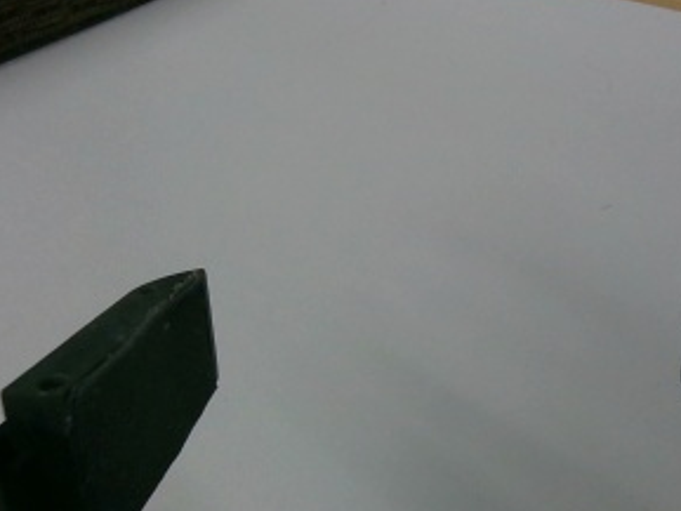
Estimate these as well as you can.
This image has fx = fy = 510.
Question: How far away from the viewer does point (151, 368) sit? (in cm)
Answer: 7.6 cm.

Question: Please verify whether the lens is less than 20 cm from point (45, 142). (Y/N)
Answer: N

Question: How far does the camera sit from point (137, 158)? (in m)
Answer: Somewhere near 0.297 m.

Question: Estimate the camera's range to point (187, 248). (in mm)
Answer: The depth is 244 mm.

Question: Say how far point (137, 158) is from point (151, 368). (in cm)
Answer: Approximately 24.6 cm.

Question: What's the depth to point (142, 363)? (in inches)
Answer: Approximately 2.9 in.

